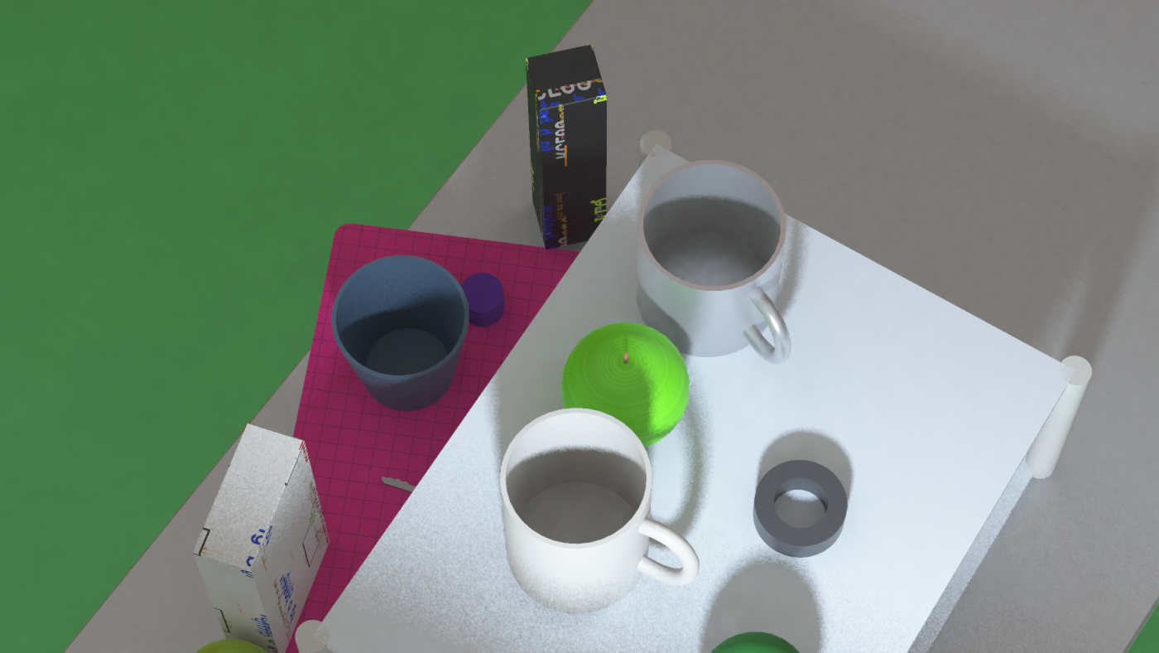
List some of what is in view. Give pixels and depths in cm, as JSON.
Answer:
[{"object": "box", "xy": [567, 144], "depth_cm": 174.7}, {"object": "cylinder", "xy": [483, 299], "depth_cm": 183.3}]

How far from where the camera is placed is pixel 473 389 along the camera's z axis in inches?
72.03

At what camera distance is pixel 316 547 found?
5.741ft

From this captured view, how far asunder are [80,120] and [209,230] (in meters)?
0.190

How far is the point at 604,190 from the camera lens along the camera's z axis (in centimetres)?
181.5

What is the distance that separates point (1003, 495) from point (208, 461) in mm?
1051

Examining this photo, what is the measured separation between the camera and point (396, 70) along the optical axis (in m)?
2.807

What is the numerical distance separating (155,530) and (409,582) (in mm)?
1028

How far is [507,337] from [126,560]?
0.854m

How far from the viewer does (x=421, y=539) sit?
162.2 cm

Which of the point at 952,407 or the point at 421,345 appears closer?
the point at 952,407

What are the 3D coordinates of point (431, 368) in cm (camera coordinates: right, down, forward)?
(-9.5, 2.7, 174.7)

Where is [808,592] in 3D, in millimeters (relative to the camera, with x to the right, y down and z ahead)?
(136, 158, 1605)

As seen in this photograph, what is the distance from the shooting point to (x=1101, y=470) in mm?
1802

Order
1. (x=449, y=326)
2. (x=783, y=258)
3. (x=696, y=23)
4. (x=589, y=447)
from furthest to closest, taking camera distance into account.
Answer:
(x=696, y=23) → (x=449, y=326) → (x=783, y=258) → (x=589, y=447)

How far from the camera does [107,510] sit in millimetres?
2600

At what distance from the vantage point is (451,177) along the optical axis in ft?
6.232
